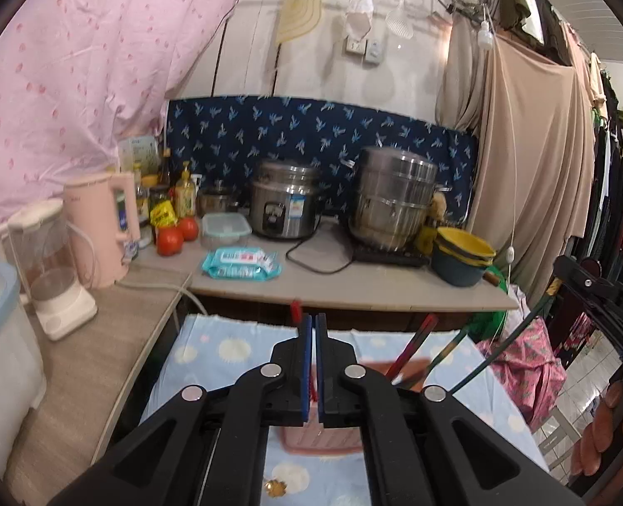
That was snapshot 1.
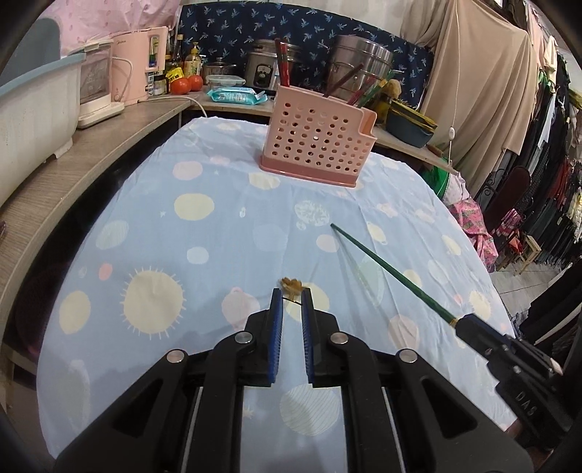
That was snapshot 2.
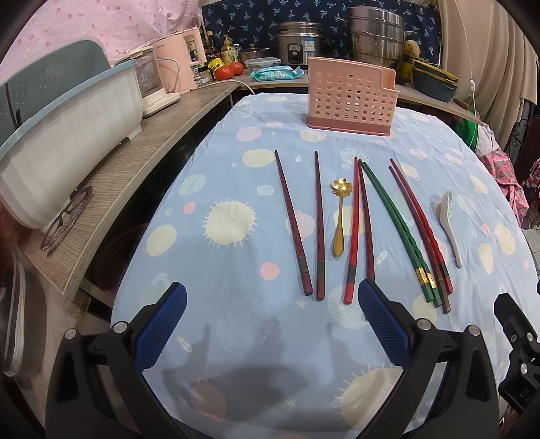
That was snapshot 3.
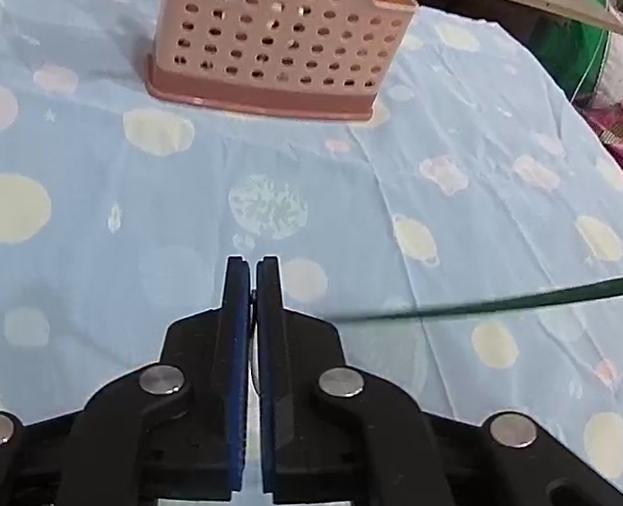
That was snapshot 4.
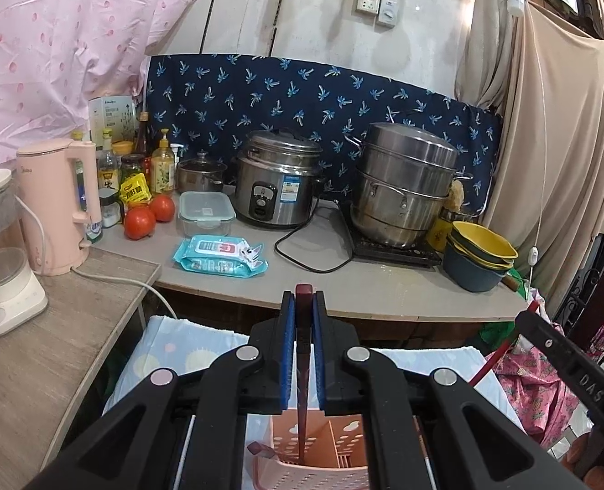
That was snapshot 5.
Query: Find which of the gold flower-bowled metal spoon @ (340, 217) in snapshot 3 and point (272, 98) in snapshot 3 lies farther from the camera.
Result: Point (272, 98) in snapshot 3.
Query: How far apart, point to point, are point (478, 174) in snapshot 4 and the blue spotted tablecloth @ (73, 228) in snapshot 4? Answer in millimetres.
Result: 306 mm.
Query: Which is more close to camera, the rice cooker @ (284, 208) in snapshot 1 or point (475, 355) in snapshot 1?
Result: Point (475, 355) in snapshot 1.
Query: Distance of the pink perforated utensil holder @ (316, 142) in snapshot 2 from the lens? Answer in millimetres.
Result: 332 mm.
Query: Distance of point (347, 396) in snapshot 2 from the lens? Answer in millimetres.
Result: 53 mm.
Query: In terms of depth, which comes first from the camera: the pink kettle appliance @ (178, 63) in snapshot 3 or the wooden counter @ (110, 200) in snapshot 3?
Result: The wooden counter.
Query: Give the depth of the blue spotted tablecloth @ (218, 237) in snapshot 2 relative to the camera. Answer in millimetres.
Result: 237 mm.
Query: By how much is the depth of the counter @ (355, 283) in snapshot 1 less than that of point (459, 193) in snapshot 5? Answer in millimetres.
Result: 122 mm.
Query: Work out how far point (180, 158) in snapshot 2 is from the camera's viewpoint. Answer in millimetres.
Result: 327 mm.
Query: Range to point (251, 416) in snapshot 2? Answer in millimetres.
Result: 123 mm.
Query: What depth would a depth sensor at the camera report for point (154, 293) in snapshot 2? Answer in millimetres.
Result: 170 mm.
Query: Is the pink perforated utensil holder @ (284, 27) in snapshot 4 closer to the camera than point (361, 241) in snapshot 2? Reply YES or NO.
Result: NO.
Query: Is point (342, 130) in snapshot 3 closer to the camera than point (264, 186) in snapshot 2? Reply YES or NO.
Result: NO.
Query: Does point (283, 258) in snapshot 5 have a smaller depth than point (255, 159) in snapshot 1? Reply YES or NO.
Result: YES.
